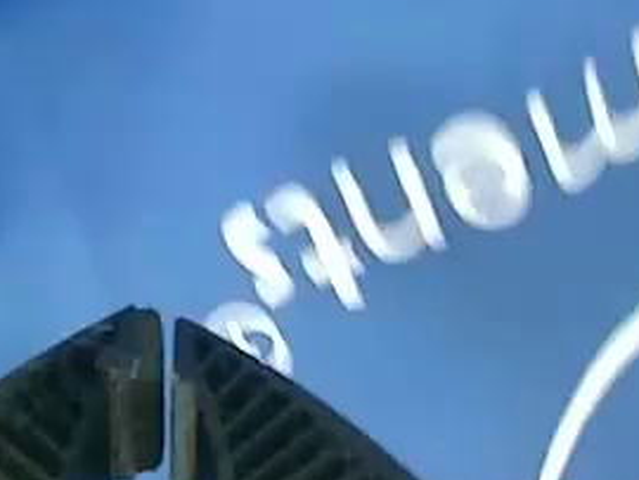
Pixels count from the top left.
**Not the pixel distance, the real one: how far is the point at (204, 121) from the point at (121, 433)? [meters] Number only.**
0.058

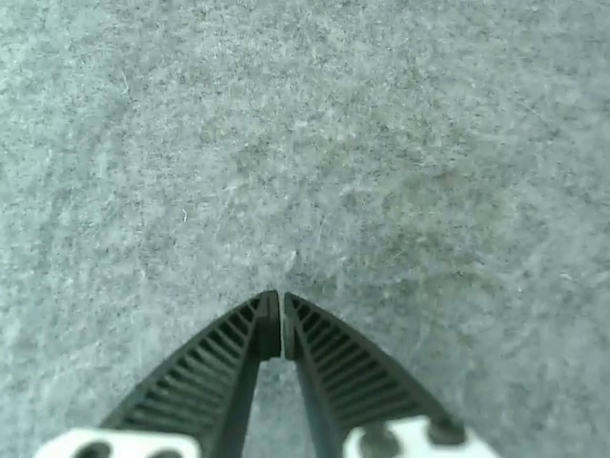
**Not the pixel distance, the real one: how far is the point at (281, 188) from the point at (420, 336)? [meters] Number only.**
0.080

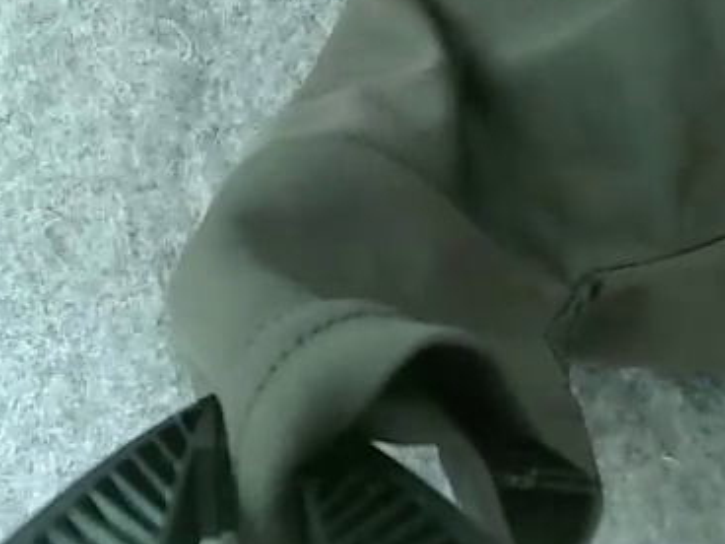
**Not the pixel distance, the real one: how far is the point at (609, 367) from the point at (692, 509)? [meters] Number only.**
0.038

